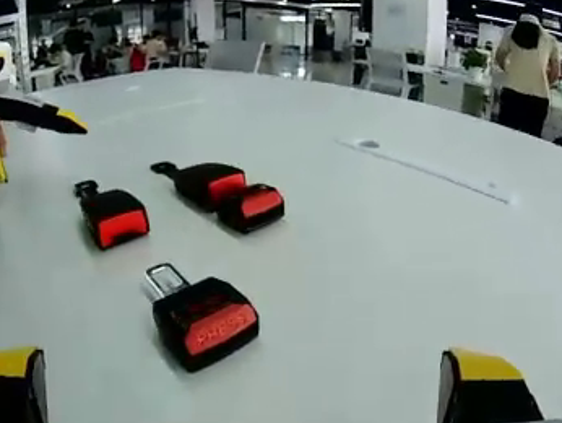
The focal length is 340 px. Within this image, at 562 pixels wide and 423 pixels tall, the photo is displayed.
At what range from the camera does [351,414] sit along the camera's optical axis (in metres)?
0.156

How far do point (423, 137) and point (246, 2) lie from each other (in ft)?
19.651

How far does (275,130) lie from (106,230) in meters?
0.420

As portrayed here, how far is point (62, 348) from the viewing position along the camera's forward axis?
16.8 cm

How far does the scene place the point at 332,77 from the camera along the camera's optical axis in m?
4.647

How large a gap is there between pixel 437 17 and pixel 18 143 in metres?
5.127

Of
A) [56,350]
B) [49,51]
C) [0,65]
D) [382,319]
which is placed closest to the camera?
[56,350]

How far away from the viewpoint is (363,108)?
0.875 m

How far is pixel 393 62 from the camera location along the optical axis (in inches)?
134.68

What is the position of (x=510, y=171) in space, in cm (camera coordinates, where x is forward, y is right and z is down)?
(54.6, 44.0, -7.3)

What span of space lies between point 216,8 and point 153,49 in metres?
1.769

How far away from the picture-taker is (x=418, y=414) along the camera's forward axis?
15.4cm

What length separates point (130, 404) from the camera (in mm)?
147

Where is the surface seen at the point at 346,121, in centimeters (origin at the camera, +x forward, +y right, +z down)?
(72.3, 14.6, -19.4)

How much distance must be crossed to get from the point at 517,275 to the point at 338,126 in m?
0.485

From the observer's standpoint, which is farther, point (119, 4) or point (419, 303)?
point (119, 4)

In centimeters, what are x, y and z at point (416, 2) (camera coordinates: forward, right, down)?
(383.4, 196.4, -280.2)

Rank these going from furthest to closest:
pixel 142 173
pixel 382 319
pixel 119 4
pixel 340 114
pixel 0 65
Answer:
pixel 119 4 > pixel 340 114 > pixel 142 173 > pixel 0 65 > pixel 382 319

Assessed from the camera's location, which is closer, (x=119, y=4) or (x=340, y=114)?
(x=340, y=114)

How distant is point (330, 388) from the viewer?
0.171 metres

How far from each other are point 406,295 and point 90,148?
20.88 inches

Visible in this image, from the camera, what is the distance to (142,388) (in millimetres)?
157

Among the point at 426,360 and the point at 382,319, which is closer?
the point at 426,360
